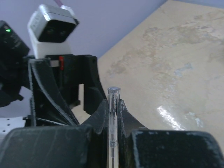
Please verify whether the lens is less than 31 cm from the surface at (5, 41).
yes

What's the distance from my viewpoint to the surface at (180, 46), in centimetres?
Depth: 47.0 cm.

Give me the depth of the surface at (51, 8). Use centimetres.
Approximately 15.9 cm.

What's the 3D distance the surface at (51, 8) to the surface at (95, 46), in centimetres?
50.9 cm or so.

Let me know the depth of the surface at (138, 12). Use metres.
It's roughly 0.656 m from the lens.

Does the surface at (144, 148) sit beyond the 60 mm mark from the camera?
no

